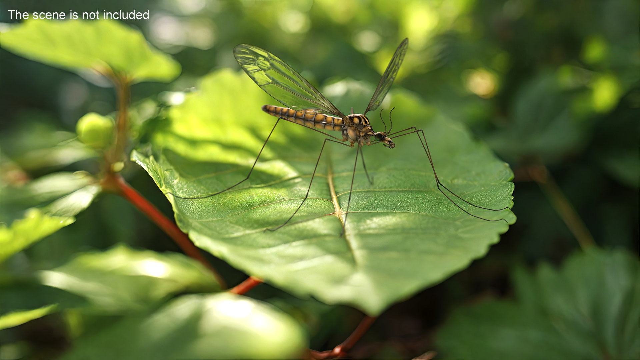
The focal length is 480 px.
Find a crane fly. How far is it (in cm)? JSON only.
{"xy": [326, 113], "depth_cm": 7.8}
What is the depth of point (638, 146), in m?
0.087
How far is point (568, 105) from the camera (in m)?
0.099
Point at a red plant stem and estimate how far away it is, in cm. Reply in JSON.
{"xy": [162, 222], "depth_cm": 6.5}
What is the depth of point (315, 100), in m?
0.075
